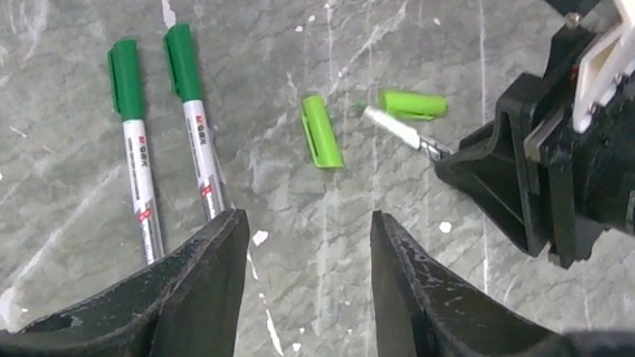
the green pen cap seen at (316,118) less than 0.1 m from the end effector fingertips
A. Yes
B. No
B
